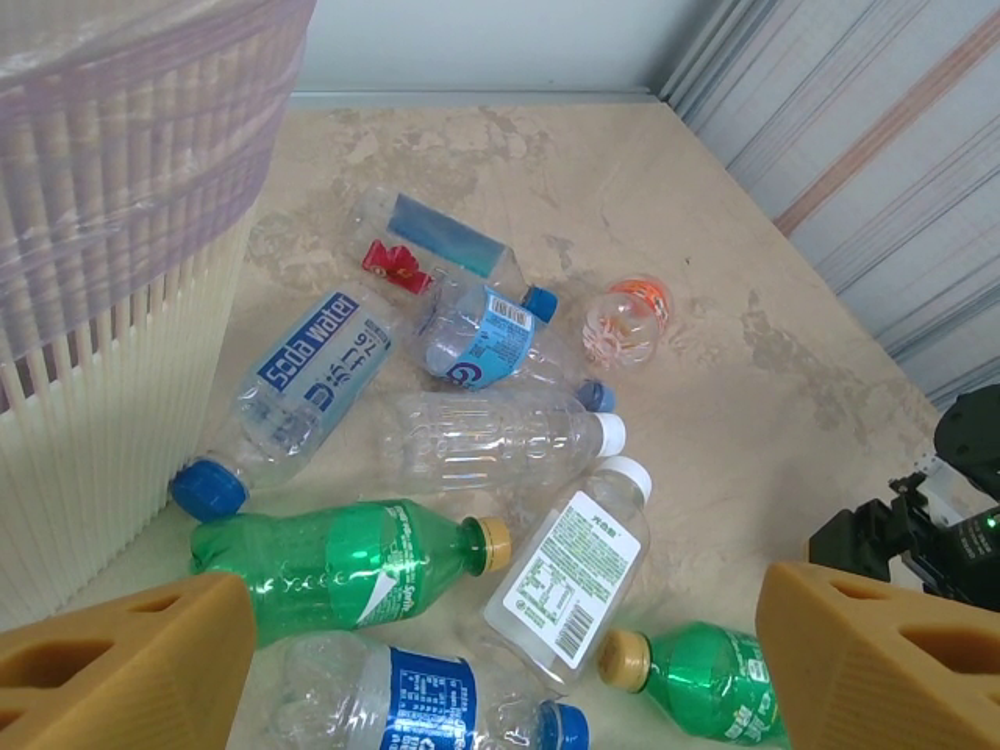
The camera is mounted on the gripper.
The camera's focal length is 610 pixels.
TCP to the white-labelled bottle at column 567, row 582 along tool axis ... 18.7 cm
left/right shift for the white-labelled bottle at column 567, row 582 ... right: 4.0 cm
